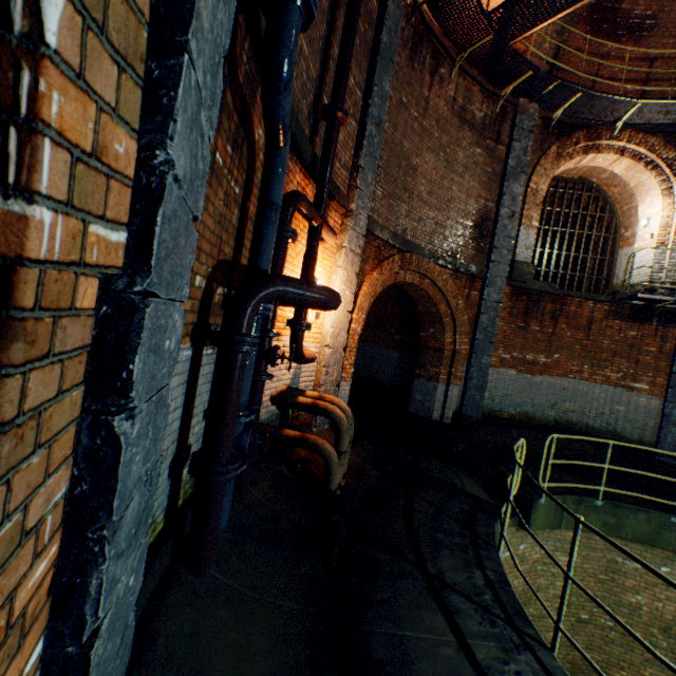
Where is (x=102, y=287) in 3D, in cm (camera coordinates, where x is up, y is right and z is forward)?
(15, -71, 103)

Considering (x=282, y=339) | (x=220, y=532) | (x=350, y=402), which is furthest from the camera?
(x=350, y=402)

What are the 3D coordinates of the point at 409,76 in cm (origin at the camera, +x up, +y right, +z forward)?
(589, 161, 762)

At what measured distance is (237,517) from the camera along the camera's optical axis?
3559 mm

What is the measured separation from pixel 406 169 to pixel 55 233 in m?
8.65

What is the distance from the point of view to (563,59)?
983 cm

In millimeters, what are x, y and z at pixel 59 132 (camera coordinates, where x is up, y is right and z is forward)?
(322, -436, 529)

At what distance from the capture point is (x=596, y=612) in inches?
286

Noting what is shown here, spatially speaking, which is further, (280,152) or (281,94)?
(280,152)

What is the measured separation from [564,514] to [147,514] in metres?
8.02

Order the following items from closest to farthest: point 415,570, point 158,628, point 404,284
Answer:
point 158,628 < point 415,570 < point 404,284

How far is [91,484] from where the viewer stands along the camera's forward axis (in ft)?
3.46

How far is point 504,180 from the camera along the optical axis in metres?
9.68

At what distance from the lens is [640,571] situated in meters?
7.06

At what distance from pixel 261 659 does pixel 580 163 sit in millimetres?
13972

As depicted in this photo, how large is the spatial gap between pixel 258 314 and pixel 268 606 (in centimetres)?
246

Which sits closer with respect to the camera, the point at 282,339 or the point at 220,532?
the point at 220,532

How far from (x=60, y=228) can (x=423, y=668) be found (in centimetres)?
362

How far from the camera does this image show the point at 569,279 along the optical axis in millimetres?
19453

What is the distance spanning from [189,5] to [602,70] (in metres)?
13.9

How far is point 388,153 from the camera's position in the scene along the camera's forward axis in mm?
7441

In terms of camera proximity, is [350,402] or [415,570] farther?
[350,402]

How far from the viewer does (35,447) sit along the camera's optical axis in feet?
2.17
